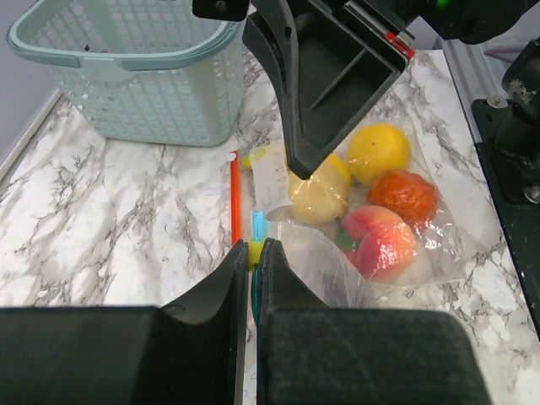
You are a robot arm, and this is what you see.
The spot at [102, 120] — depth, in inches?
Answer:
Looks like 19.4 in.
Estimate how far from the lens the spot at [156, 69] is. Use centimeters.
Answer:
I'd say 37.4 cm.
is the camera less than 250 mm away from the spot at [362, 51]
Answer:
Yes.
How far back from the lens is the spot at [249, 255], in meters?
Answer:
That's 0.126 m.
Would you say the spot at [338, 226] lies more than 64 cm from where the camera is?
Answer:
No.
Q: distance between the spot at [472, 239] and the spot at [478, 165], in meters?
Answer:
That's roughly 0.125 m.
